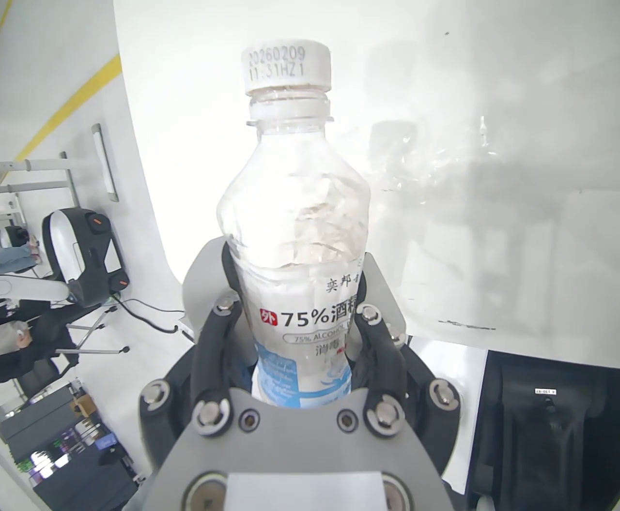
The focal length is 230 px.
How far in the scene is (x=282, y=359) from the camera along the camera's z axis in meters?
0.105

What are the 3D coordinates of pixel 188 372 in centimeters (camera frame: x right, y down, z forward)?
(-3.7, 3.9, 7.6)

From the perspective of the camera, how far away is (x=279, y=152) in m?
0.076

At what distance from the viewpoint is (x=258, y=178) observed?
77 millimetres

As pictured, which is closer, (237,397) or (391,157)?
(237,397)

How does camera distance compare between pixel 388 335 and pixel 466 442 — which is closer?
pixel 388 335

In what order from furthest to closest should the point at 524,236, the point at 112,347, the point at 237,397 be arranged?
1. the point at 112,347
2. the point at 524,236
3. the point at 237,397

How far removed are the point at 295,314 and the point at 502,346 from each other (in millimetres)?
176

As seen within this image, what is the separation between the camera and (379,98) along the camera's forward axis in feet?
0.506

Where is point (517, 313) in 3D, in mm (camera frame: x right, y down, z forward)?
(151, 39, 153)

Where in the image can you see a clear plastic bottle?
(295,208)

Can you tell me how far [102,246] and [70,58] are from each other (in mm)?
1190

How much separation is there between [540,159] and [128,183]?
1.733m

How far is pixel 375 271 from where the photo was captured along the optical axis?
0.116m

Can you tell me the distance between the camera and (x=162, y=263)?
4.688 feet

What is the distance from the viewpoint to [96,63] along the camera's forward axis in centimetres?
115.4

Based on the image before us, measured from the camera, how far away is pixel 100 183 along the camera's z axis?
1.473 m

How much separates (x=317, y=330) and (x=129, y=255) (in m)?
1.908
